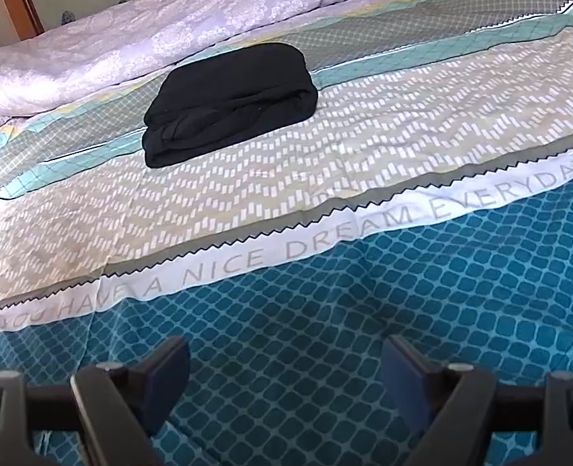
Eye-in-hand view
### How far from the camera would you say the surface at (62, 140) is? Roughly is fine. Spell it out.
seventy-six centimetres

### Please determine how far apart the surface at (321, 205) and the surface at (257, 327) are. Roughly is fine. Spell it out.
thirteen centimetres

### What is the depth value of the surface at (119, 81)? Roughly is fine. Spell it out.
one hundred eleven centimetres

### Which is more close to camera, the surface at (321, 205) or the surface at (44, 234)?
the surface at (321, 205)

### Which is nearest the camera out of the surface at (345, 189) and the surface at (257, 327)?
the surface at (257, 327)

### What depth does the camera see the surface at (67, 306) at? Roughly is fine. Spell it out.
thirty-six centimetres

